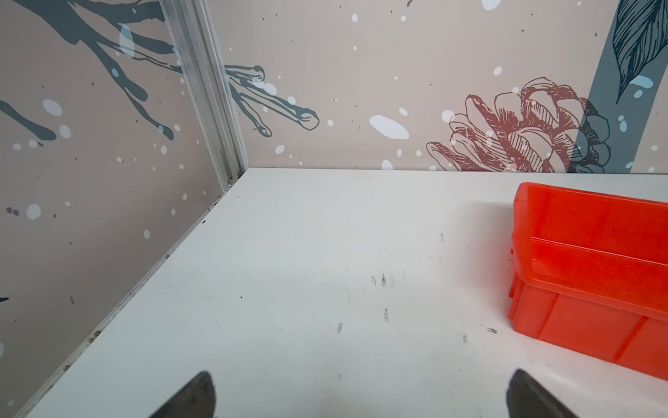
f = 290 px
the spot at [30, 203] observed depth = 10.9 in
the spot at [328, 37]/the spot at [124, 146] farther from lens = The spot at [328, 37]
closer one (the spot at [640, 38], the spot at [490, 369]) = The spot at [490, 369]
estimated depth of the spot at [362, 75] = 17.1 in
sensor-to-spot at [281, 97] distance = 18.6 in
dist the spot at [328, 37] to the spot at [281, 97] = 4.4 in
